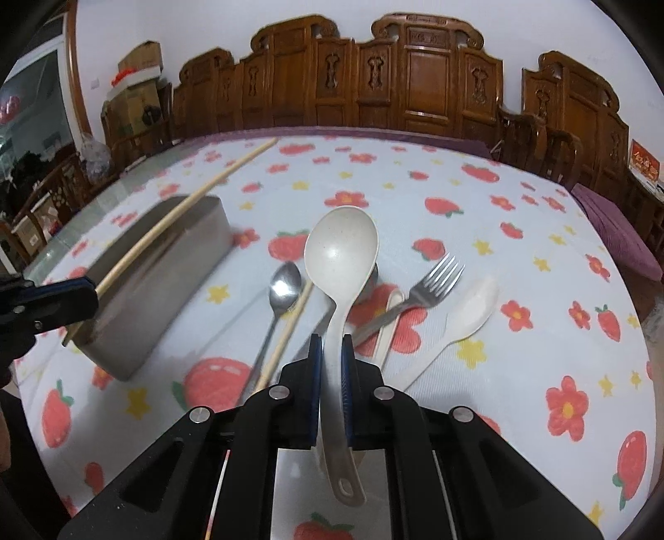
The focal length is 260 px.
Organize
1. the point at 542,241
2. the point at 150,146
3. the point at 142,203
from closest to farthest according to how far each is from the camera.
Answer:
the point at 542,241 < the point at 142,203 < the point at 150,146

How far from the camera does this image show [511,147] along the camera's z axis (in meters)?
0.615

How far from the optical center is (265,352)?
7.11 inches

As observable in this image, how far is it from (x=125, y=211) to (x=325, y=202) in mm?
452

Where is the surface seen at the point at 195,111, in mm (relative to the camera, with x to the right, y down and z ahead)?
(-945, -1181, 1314)

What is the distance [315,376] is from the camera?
0.090m

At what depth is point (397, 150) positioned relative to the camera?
0.470 metres

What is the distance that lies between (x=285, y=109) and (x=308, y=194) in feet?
3.767

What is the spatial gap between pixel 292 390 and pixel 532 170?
72.8 centimetres

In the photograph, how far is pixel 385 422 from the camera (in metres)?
0.070

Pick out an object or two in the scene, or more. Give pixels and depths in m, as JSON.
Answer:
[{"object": "white ladle", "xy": [340, 249], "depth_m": 0.166}]

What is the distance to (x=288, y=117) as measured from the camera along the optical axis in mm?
1159

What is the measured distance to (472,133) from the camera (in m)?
0.870

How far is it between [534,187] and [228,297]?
0.558 metres

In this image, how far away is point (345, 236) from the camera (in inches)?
6.57

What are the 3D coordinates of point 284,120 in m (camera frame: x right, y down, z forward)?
(-0.247, -0.859, 1.173)

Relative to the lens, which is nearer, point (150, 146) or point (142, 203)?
point (142, 203)

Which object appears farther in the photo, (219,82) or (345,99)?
(219,82)
